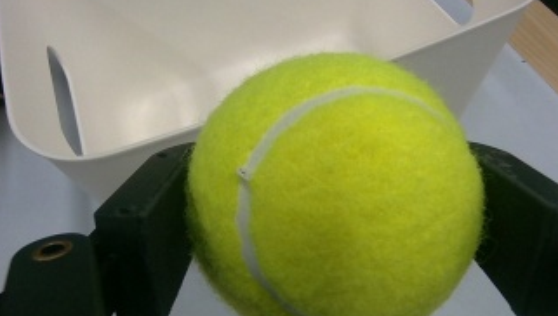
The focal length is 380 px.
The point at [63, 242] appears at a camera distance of 7 cm.
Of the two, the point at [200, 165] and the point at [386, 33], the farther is the point at [386, 33].
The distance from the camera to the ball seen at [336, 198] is 7 cm.
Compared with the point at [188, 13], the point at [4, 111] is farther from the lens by 5 cm.
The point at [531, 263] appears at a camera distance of 7 cm.
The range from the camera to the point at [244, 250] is 7 cm.
